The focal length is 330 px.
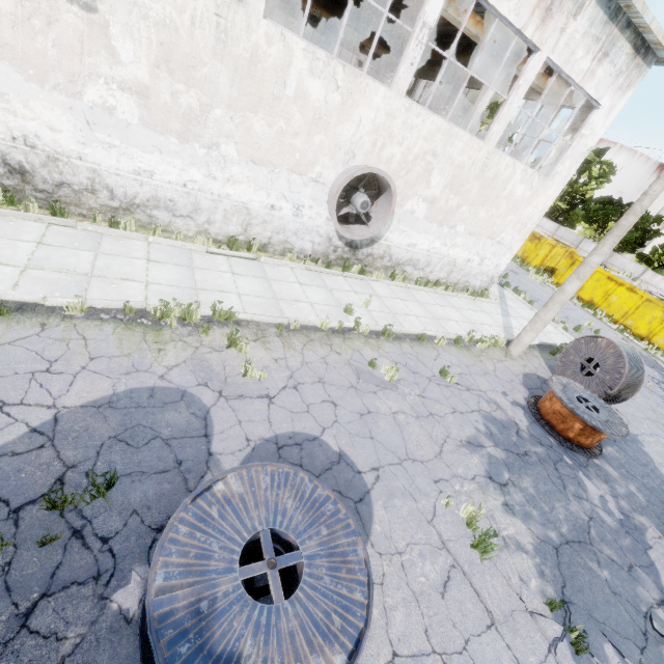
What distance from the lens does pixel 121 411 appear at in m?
4.72

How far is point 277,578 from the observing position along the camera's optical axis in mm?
3088

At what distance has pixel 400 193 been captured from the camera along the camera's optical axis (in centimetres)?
1120

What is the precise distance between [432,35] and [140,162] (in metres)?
20.9

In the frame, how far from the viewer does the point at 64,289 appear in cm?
617

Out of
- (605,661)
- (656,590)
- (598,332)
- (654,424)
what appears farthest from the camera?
(598,332)

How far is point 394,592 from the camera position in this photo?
13.7 feet

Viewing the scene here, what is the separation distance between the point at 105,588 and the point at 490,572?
16.1 feet

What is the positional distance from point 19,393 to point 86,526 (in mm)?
2132

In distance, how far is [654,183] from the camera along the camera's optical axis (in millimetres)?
8828

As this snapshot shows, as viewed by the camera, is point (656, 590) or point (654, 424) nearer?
point (656, 590)

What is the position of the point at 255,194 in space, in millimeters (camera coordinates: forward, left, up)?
(9523, 2187, 3943)

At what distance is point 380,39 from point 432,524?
98.8 feet

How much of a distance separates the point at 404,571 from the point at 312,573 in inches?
74.1

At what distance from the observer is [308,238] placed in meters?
11.0

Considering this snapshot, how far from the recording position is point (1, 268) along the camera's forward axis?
19.7 ft

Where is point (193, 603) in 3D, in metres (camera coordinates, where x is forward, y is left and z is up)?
(2.72, 1.14, -2.22)

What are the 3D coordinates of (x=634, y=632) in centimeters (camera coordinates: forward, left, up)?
(500, -455, -452)

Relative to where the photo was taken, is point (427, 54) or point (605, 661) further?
point (427, 54)

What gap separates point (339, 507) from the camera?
3854 millimetres

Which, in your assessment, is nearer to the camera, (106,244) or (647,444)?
(106,244)

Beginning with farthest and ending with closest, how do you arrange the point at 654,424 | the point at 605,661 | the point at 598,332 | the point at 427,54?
the point at 427,54, the point at 598,332, the point at 654,424, the point at 605,661

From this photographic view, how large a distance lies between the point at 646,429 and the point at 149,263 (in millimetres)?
15956
